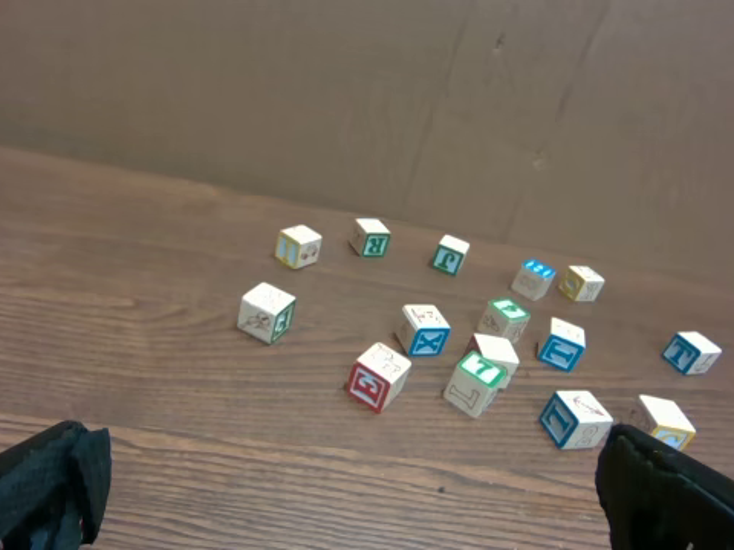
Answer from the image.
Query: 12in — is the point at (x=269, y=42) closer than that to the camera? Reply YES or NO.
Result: NO.
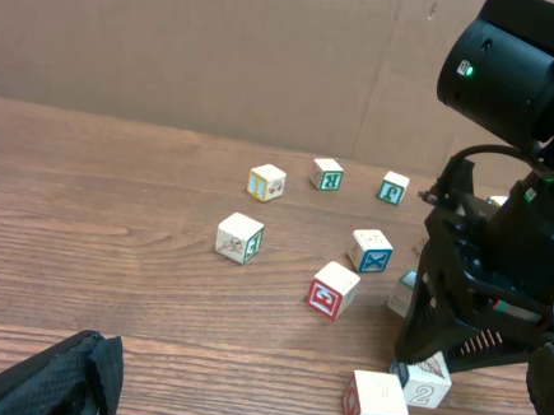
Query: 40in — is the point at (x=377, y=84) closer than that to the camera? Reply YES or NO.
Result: YES.
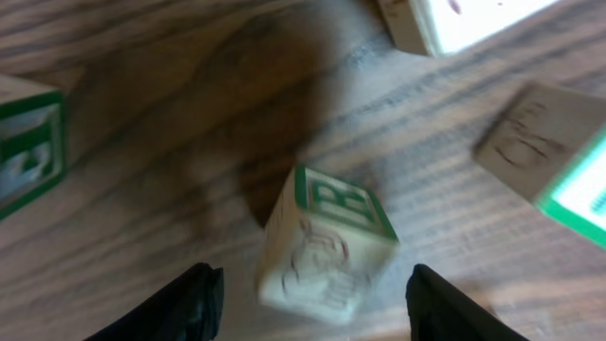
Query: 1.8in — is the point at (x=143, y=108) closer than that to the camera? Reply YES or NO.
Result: NO.
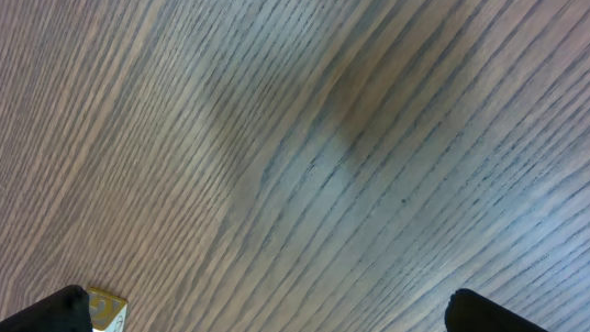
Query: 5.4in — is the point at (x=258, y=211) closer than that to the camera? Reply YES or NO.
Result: NO.
